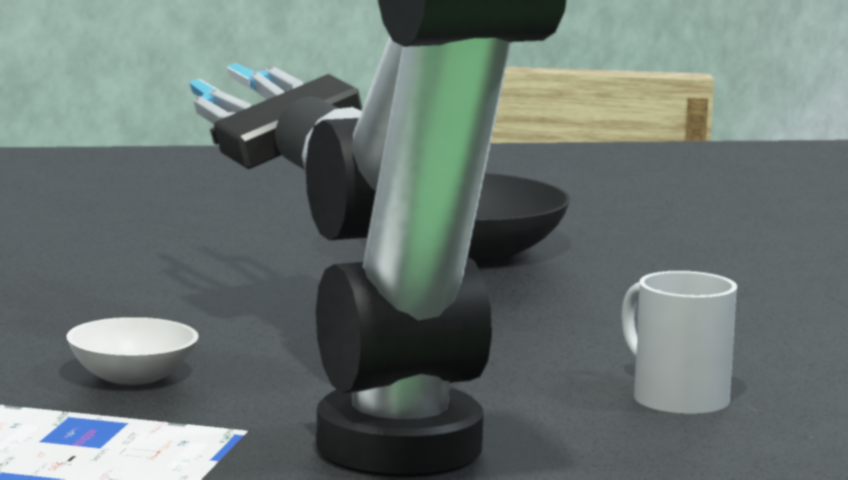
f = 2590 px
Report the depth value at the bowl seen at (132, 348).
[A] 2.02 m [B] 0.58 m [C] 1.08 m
[A]
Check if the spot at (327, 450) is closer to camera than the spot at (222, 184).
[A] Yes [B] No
[A]
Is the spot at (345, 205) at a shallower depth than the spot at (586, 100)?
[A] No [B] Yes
[B]
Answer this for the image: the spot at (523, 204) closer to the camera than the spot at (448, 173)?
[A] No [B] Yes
[A]
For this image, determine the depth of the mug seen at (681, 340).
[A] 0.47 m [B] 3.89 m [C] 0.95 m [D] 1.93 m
[D]
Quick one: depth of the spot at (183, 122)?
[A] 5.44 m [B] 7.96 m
[A]
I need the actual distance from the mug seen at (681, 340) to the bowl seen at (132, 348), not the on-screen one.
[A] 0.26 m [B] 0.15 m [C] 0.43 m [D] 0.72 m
[C]
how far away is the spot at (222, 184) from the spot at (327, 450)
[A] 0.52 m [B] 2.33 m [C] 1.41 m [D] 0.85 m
[D]
